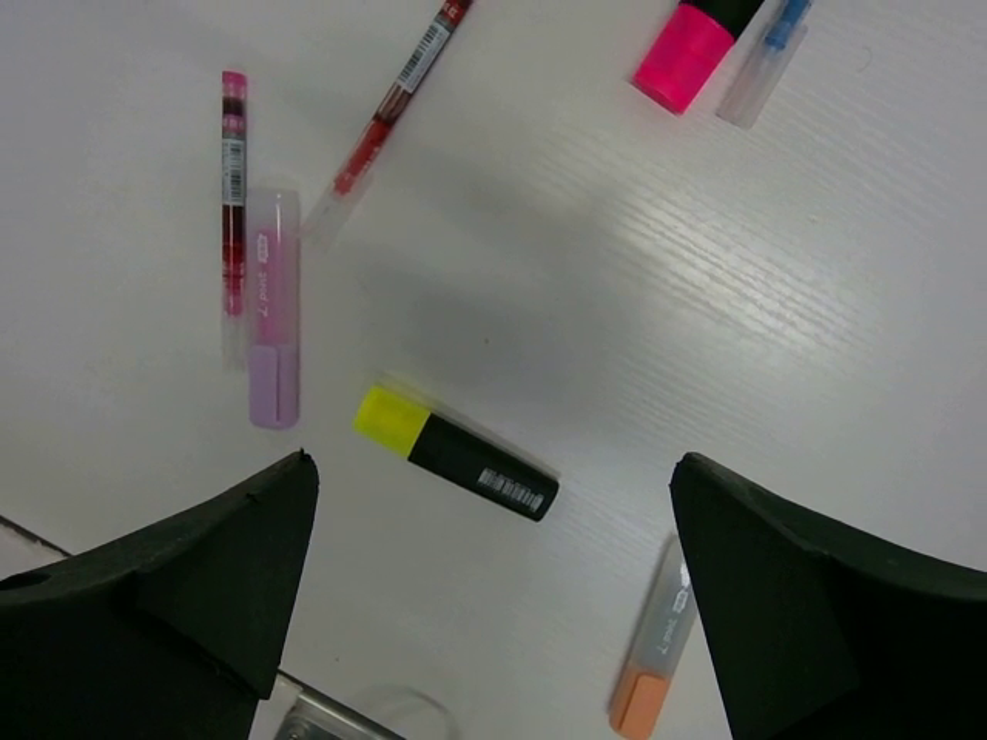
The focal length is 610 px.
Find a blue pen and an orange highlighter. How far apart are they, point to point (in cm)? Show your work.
Blue pen: pixel (767, 54), depth ≈ 24.5 cm
Orange highlighter: pixel (656, 646), depth ≈ 31.1 cm
Gap across the image ≈ 27.3 cm
Depth gap = 31.1 - 24.5 = 6.6 cm
Total distance = √(gap across the image² + depth gap²) = √(27.3² + 6.6²) = 28.1 cm
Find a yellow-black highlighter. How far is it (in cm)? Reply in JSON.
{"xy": [452, 455], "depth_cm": 29.6}
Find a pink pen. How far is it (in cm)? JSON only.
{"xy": [233, 191], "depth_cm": 28.4}
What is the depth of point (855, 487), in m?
0.287
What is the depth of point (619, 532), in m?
0.309
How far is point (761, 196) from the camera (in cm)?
26.1
